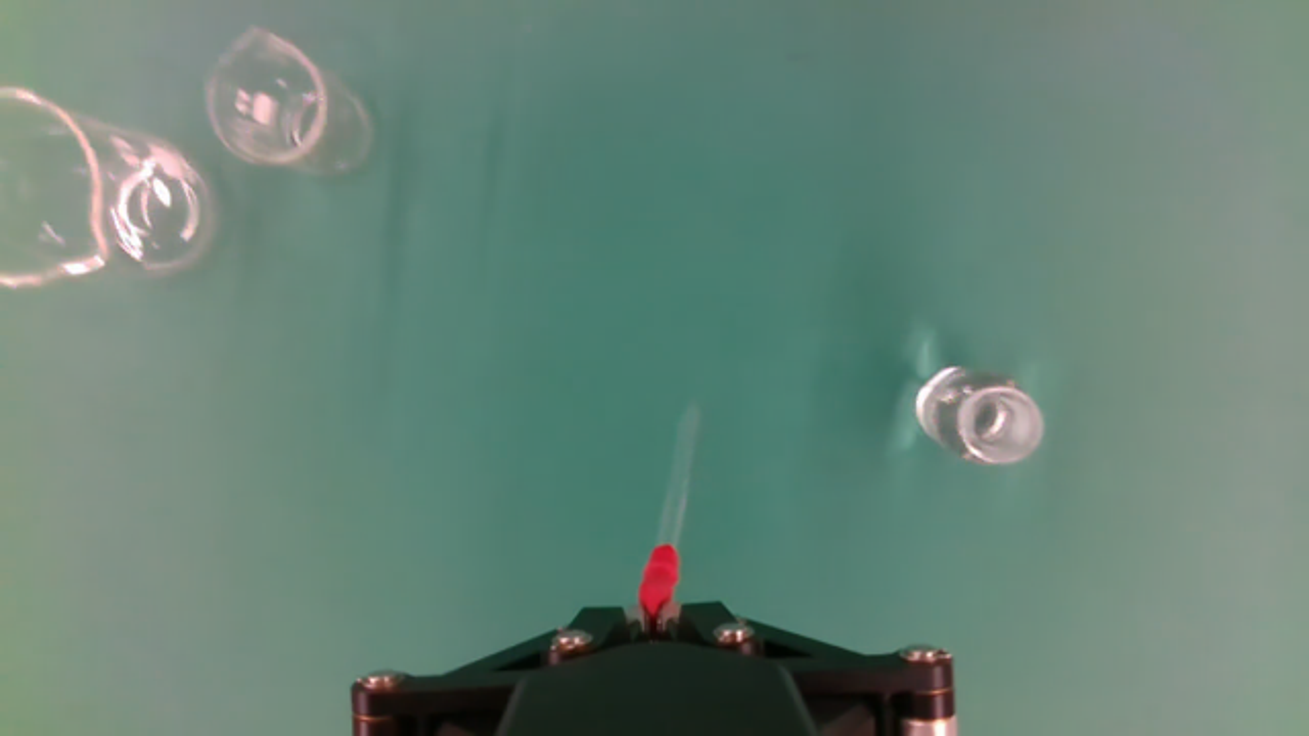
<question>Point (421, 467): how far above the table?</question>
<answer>0.0 inches.</answer>
